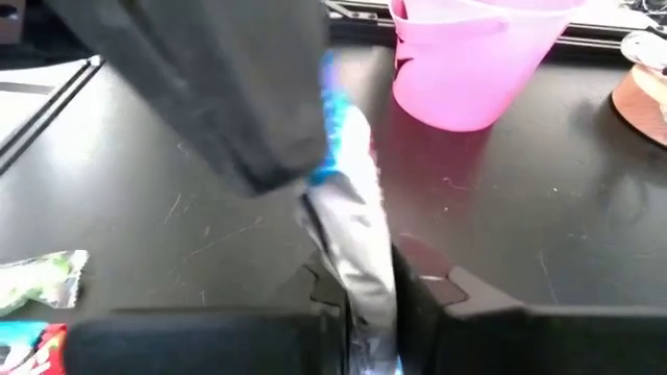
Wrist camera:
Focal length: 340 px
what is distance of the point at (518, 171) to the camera 28.7 cm
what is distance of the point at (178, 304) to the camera 19.3 cm
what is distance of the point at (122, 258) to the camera 20.8 cm
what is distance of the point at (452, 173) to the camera 28.0 cm
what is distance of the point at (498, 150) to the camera 30.3 cm
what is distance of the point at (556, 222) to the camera 25.4 cm
